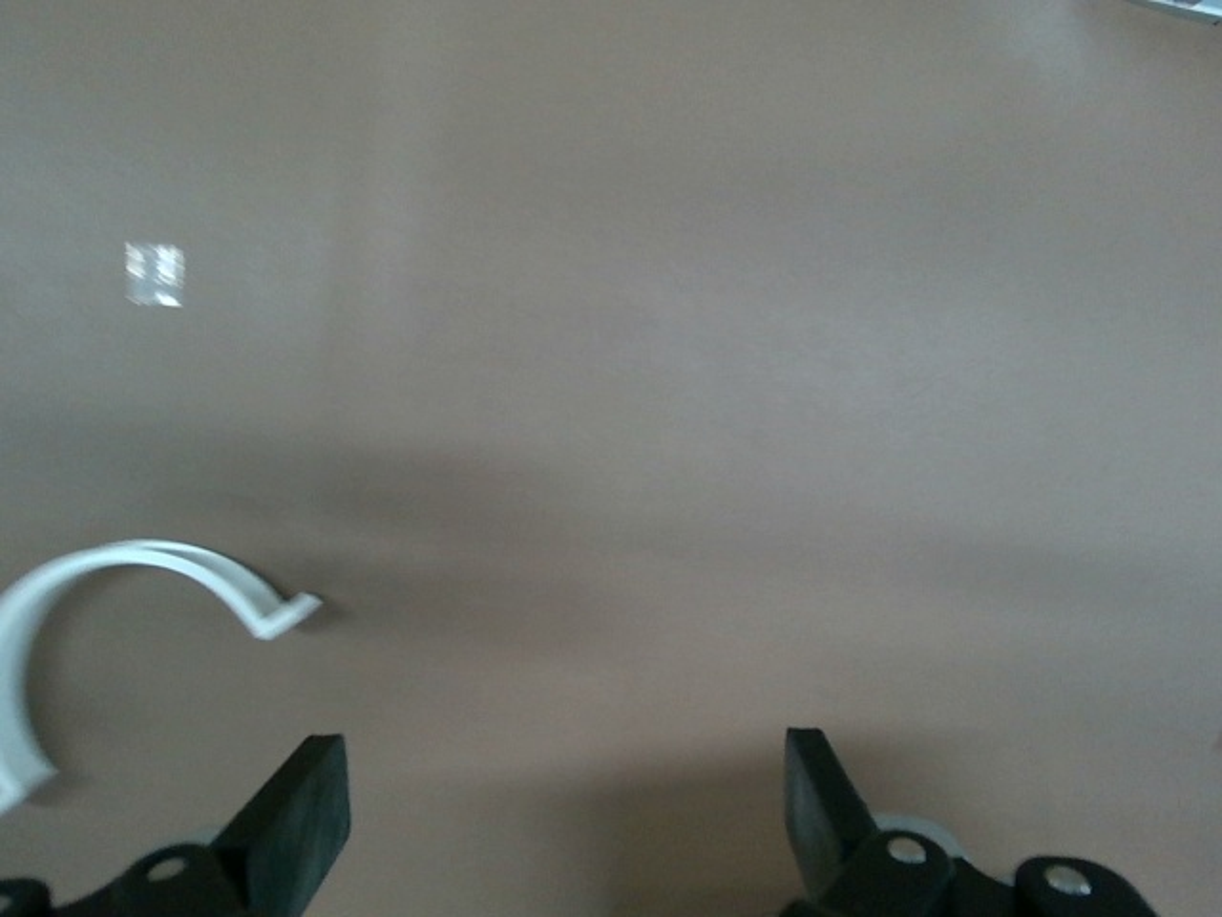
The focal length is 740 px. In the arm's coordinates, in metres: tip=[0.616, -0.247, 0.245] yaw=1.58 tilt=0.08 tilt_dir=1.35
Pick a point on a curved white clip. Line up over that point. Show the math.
Curved white clip: at (37, 595)
Going straight down, the gripper lands at: (566, 531)
Gap right in the picture ≈ -0.277 m
Gap up in the picture ≈ -0.022 m
Picture right, in the arm's axes = (cos(yaw), sin(yaw)) = (cos(1.58), sin(1.58)) = (-0.009, 1.000)
Picture up, in the arm's axes = (-sin(yaw), cos(yaw)) = (-1.000, -0.009)
Move = gap right * picture right + gap up * picture up = -0.277 * (-0.009, 1.000) + (-0.022) * (-1.000, -0.009) = (0.024, -0.277) m
Goal = tip + move = (0.616, -0.247) + (0.024, -0.277) = (0.640, -0.524) m
Length of the move = sqrt(0.024^2 + (-0.277)^2) = 0.278 m
Already lined up (within 0.02 m)? 0.278 >= 0.02, so no
